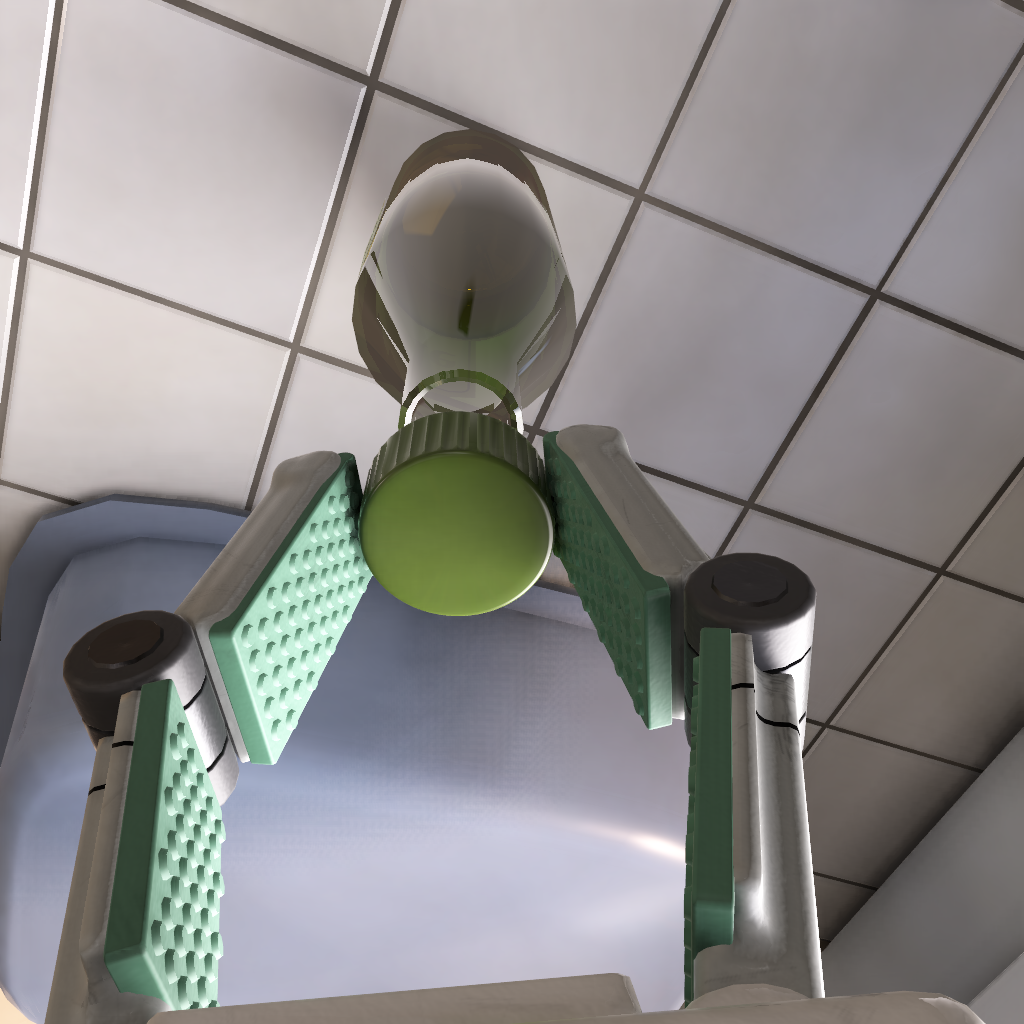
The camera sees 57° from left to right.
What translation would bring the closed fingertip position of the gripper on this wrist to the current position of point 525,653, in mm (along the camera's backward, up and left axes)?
(-268, -62, -16)

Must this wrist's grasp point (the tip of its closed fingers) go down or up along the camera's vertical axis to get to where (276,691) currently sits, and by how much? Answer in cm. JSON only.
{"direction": "down", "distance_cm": 2.2}

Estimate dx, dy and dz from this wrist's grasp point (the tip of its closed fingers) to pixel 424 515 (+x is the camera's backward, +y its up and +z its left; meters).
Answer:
(0.004, 0.002, 0.005)

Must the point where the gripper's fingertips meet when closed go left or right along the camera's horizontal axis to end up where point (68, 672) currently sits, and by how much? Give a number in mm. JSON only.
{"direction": "left", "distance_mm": 45}

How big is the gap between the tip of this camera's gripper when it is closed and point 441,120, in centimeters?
23.8

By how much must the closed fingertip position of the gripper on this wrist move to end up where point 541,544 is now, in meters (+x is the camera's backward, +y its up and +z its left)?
(0.000, -0.003, -0.014)

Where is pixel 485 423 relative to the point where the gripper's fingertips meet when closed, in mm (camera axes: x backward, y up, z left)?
(-2, 18, -5)

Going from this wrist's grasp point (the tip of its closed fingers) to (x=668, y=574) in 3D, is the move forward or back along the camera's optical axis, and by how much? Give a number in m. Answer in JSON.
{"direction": "back", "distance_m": 0.038}

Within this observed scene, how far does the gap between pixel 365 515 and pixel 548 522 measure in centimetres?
3.0

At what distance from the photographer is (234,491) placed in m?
0.421

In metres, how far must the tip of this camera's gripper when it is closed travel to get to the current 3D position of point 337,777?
0.226

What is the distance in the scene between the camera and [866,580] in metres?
0.457

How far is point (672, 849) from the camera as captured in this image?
0.381 meters

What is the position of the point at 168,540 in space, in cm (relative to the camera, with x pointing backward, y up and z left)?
(-41.9, -1.3, 15.4)

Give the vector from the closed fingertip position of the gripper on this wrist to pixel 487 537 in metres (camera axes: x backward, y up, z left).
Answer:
(0.001, -0.001, -0.005)

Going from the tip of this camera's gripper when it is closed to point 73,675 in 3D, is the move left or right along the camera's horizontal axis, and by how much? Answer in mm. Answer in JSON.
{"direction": "left", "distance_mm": 44}

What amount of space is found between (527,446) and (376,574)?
0.034m

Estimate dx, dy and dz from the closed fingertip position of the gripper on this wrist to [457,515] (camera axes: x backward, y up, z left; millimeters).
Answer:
(3, 2, 0)

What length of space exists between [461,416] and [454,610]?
0.034 metres

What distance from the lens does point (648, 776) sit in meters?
0.397
